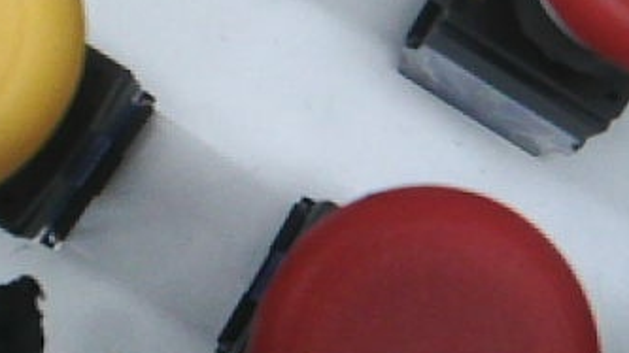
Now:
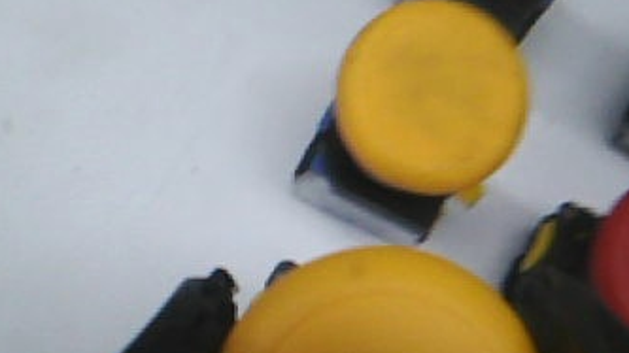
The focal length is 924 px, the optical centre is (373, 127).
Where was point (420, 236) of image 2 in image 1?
out of view
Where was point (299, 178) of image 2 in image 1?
out of view
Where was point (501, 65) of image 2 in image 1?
out of view
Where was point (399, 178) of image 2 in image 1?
out of view
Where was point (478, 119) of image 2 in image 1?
out of view
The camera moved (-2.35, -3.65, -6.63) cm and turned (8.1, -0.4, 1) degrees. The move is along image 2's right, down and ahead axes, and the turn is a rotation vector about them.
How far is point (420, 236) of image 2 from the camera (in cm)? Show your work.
Same point in image 1: out of view, so can't triangulate
Depth ≈ 22.5 cm
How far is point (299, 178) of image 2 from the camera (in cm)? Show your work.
Same point in image 1: out of view, so can't triangulate
Depth ≈ 22.8 cm
